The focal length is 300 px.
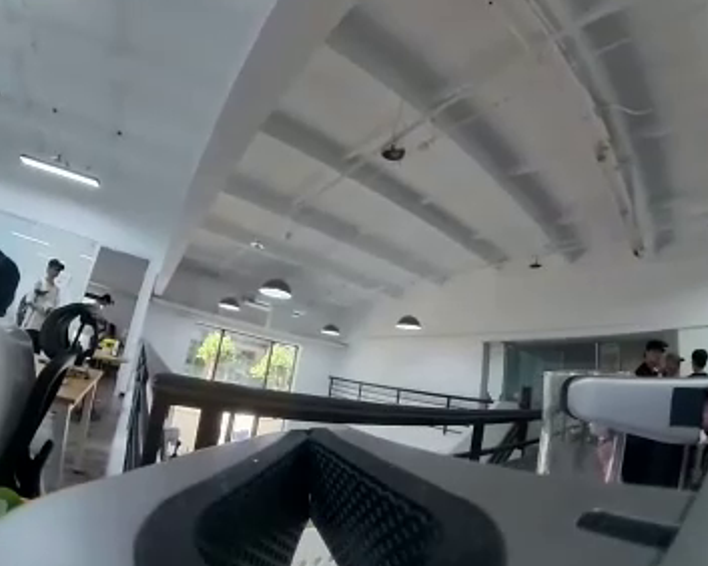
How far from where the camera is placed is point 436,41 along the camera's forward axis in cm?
205.7

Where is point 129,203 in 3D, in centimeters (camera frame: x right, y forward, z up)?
(-368.7, 413.7, 136.0)

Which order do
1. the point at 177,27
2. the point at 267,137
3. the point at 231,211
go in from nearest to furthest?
the point at 177,27
the point at 267,137
the point at 231,211

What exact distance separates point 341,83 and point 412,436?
22.417 feet

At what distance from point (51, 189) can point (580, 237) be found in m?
8.557

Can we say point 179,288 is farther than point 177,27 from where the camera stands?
Yes

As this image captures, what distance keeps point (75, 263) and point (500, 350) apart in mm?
7714

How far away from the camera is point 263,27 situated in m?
0.825

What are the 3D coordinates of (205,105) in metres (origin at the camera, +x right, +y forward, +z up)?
(-1.606, 2.872, 2.026)

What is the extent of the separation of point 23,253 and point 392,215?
19.334ft

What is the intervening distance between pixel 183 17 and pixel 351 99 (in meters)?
1.753

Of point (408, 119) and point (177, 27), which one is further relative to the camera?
point (408, 119)

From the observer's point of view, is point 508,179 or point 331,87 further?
point 508,179

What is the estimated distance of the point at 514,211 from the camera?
4314mm

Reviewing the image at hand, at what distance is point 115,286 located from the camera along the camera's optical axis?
157.10 inches

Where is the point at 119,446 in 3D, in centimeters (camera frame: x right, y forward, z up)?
(-210.2, 207.3, -152.8)

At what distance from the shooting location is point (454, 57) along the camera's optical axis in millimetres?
2175

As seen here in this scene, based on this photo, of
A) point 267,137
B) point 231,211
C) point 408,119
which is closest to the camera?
point 408,119

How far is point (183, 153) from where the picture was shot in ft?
12.013

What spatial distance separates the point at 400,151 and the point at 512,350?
490.1 centimetres

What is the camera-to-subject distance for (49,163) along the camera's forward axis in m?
2.553

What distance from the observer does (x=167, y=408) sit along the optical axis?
0.641 metres

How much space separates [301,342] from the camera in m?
6.741
